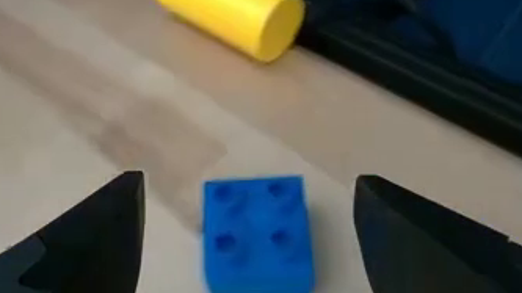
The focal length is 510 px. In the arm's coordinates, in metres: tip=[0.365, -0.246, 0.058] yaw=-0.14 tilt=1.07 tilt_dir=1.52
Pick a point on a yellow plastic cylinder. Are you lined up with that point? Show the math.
Yellow plastic cylinder: pixel (243, 10)
Spot straight below the gripper: (253, 283)
Offset right in the picture ~ 0.005 m
Offset up in the picture ~ 0.107 m
Picture right, in the arm's axes = (cos(yaw), sin(yaw)) = (cos(-0.14), sin(-0.14)) = (0.990, -0.140)
Picture up, in the arm's axes = (-sin(yaw), cos(yaw)) = (0.140, 0.990)
Move = offset right * picture right + offset up * picture up = 0.005 * (0.990, -0.140) + 0.107 * (0.140, 0.990) = (0.020, 0.105) m
Target = tip + move = (0.365, -0.246) + (0.020, 0.105) = (0.385, -0.141) m
Distance to move = sqrt(0.020**2 + 0.105**2) = 0.107 m
Lined up (within 0.02 m)? 0.107 >= 0.02, so no
